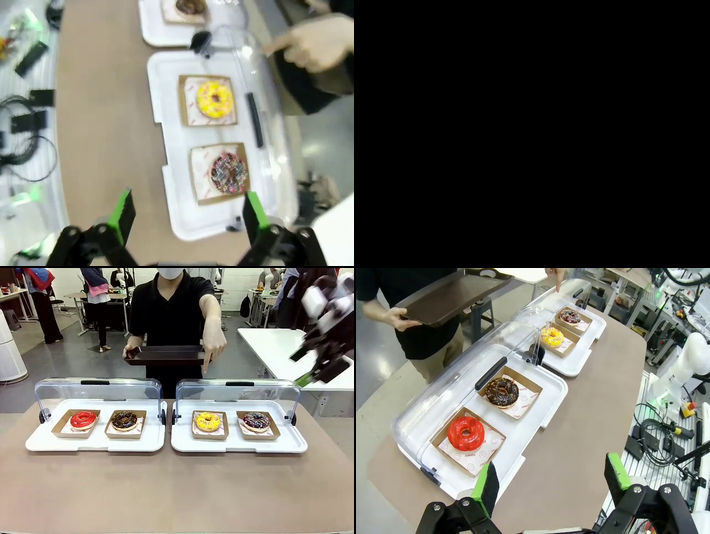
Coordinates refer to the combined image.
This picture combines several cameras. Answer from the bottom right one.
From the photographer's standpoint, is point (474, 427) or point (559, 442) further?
point (559, 442)

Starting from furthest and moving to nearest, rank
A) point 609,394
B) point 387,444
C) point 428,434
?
point 609,394 > point 387,444 > point 428,434

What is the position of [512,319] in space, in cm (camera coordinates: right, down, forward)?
(-5.8, -25.2, 56.2)

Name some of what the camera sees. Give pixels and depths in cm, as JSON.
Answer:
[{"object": "red donut", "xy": [467, 433], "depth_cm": 48.9}]

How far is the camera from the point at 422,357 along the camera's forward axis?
0.777 metres

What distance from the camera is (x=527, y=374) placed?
24.78 inches

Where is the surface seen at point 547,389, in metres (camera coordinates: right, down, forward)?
(0.047, -0.045, 0.614)

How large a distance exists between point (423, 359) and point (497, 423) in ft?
1.757

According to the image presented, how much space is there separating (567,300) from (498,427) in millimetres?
460

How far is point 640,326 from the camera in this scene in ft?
7.897

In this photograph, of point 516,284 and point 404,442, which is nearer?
point 404,442

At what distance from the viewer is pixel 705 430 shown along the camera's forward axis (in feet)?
2.498

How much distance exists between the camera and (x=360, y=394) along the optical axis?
4.443 ft

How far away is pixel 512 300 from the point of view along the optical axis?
2.417 m

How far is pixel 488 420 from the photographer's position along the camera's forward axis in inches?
20.72

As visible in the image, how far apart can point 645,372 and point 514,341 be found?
2.817 feet

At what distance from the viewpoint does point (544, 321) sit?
527 millimetres

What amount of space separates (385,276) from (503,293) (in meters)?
2.408
